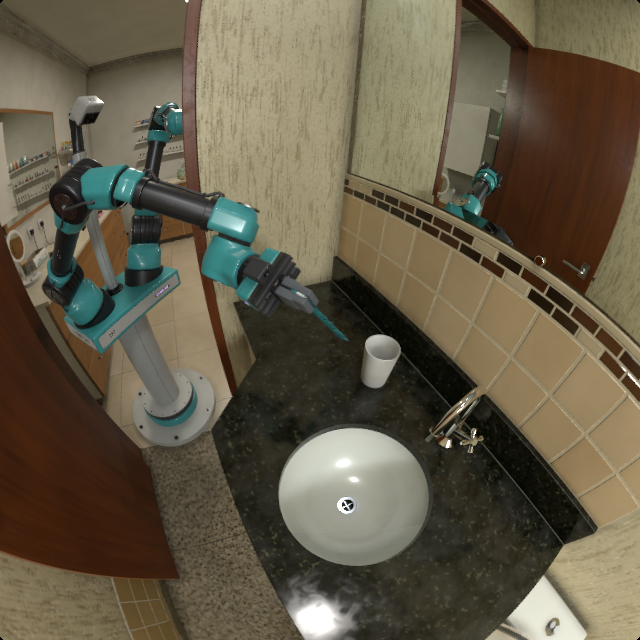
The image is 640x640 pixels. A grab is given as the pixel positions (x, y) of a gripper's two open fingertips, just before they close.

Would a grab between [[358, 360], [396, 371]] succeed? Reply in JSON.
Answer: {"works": true}

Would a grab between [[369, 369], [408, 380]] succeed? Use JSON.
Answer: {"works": false, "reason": "finger_hits_object"}

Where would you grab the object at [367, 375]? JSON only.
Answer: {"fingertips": [[356, 361], [398, 372]]}

